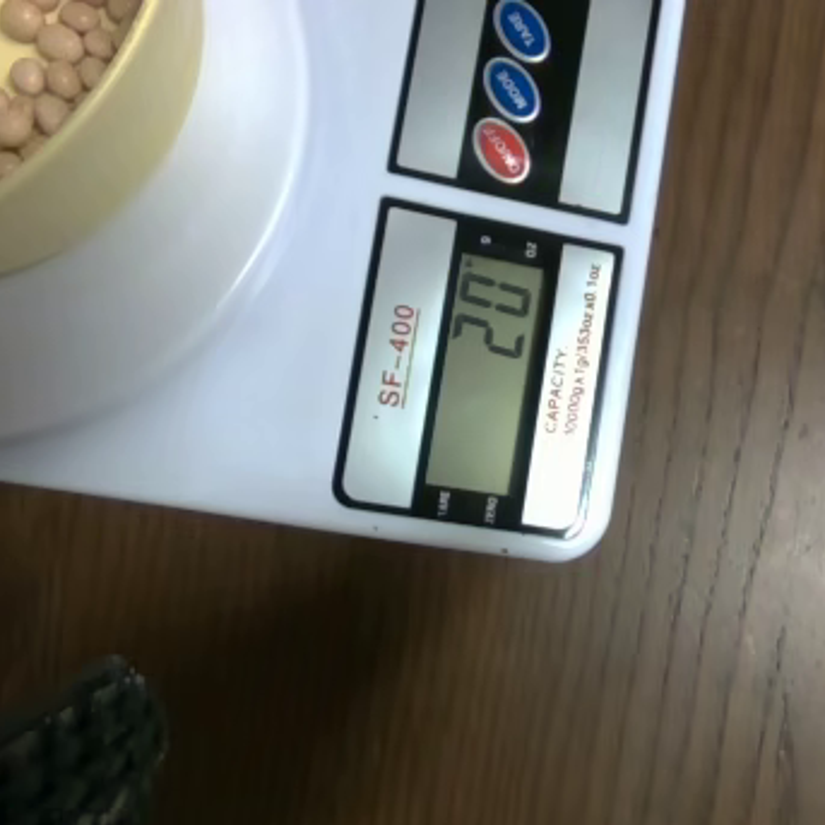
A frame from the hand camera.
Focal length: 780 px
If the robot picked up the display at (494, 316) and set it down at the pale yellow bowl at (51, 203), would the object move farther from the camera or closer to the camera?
closer
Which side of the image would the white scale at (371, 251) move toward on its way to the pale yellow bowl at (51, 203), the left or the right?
left
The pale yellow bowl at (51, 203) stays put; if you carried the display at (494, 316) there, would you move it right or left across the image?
left
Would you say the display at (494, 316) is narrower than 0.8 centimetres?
no
